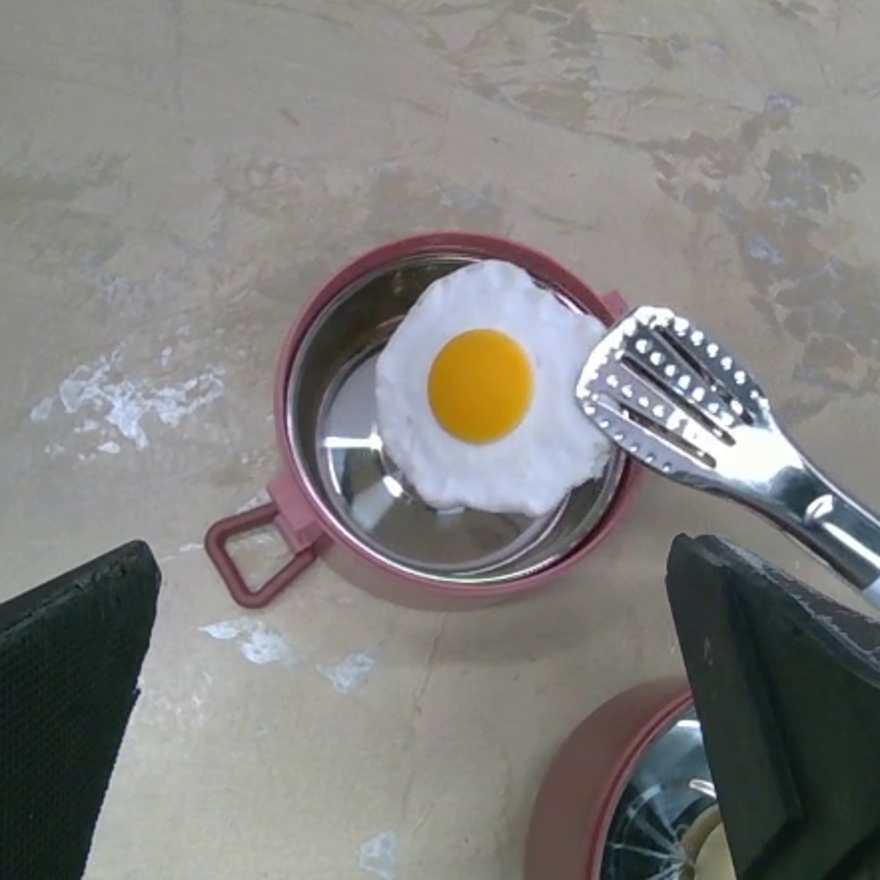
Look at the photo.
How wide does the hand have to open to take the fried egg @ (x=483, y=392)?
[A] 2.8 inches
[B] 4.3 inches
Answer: [A]
